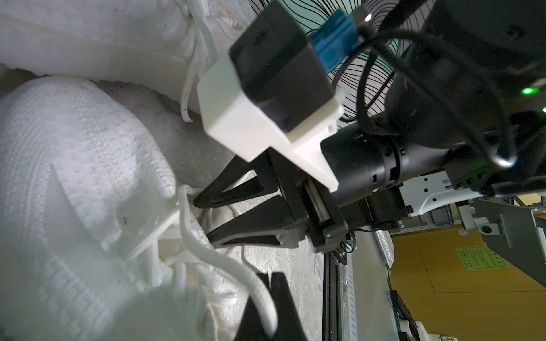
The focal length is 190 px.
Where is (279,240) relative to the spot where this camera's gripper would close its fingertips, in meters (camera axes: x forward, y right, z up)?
(0.048, 0.007, 0.004)

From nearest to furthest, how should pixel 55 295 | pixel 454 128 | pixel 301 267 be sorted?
pixel 55 295 → pixel 454 128 → pixel 301 267

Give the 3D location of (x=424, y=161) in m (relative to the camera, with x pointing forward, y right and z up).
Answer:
(0.148, 0.120, 0.009)

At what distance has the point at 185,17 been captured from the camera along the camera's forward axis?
0.431 feet

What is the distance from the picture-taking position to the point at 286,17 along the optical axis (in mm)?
69

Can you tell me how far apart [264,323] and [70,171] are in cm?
10.8

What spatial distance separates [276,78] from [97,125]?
0.343ft

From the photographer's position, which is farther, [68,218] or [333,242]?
[333,242]

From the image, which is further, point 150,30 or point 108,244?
point 150,30

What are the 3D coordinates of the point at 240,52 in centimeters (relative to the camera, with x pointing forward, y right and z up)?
(7.7, -1.2, 4.6)

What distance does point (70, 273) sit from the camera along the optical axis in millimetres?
82

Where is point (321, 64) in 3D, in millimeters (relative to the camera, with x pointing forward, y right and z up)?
(71, 19, 38)

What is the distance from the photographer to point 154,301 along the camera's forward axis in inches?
3.75

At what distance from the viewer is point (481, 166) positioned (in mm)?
143

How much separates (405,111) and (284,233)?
0.108 metres

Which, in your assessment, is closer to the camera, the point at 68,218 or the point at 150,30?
the point at 68,218

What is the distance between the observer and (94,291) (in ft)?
0.279

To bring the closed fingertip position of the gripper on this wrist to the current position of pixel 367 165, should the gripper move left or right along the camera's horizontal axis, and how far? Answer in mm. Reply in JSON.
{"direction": "right", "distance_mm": 74}

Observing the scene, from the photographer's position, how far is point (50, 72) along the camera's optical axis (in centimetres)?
10.0

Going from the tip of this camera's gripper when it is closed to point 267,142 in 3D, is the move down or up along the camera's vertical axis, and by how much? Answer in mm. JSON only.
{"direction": "up", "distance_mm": 64}

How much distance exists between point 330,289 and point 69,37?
408mm

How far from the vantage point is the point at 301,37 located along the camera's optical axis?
0.066 metres

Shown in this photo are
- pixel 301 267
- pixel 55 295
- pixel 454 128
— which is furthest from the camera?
pixel 301 267

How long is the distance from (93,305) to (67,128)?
0.079 meters

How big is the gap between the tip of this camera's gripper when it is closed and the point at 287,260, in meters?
0.181

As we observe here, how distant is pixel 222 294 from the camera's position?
0.111 metres

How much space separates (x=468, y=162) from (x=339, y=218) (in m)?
0.119
